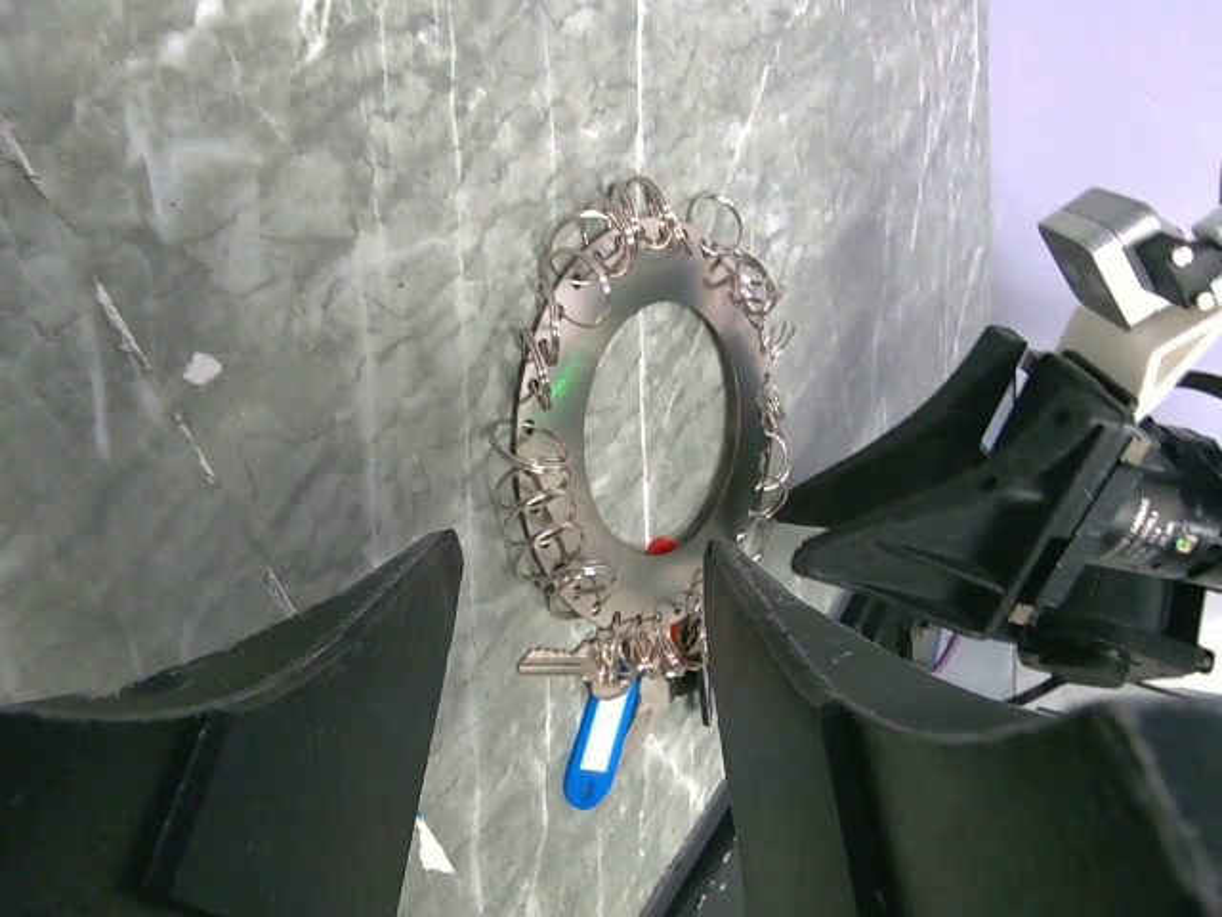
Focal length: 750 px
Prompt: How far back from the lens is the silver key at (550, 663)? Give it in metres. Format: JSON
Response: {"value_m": 0.230}

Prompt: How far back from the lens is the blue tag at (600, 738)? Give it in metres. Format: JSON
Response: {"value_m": 0.250}

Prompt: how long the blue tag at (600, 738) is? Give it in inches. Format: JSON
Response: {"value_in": 1.5}

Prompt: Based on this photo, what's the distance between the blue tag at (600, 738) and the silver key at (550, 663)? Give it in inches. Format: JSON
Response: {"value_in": 1.6}

